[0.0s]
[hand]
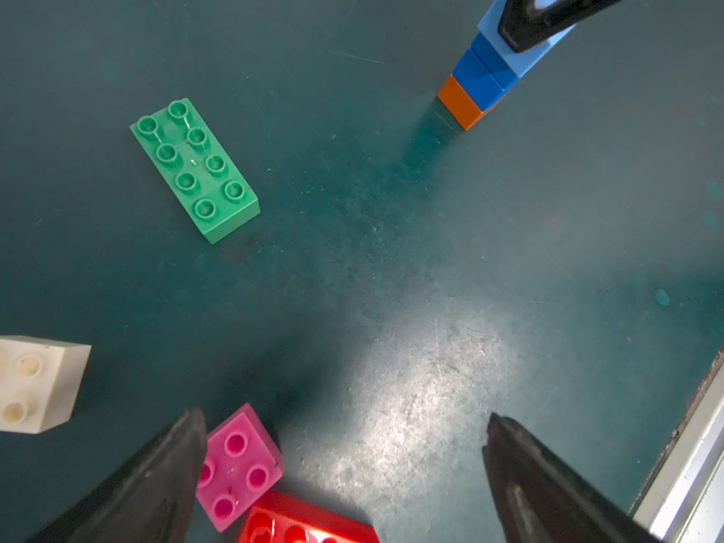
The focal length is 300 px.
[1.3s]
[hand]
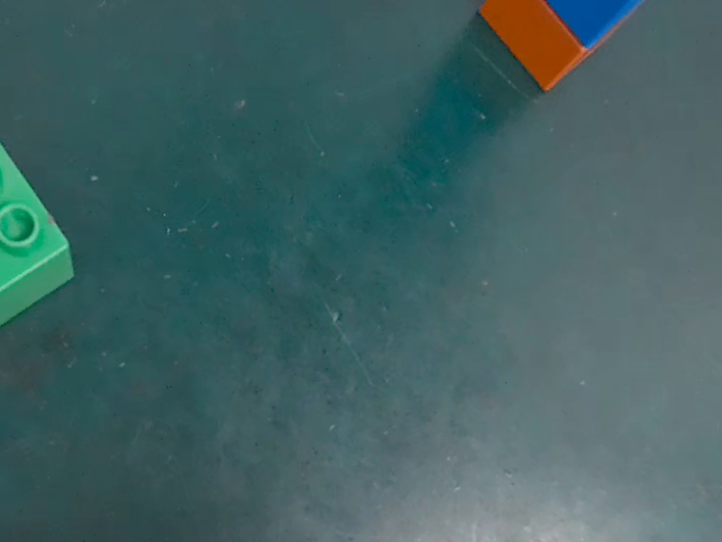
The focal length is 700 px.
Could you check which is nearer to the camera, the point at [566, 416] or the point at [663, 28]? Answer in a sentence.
That's the point at [566, 416].
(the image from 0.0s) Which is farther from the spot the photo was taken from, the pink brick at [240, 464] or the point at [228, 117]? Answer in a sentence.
The point at [228, 117] is further.
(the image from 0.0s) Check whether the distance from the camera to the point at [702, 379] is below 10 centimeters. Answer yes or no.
No
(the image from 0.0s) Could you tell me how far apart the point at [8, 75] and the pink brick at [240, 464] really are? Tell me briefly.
About 21.6 centimeters, straight-line.
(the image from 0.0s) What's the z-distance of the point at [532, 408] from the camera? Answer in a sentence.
It's roughly 18.4 centimeters from the lens.
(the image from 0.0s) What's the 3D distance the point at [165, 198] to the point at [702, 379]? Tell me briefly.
Roughly 35.7 centimeters in a straight line.
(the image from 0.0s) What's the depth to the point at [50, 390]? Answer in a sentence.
The camera is 11.9 centimeters from the point at [50, 390].
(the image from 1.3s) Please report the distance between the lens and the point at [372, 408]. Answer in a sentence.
The point at [372, 408] sits about 17.5 centimeters away.
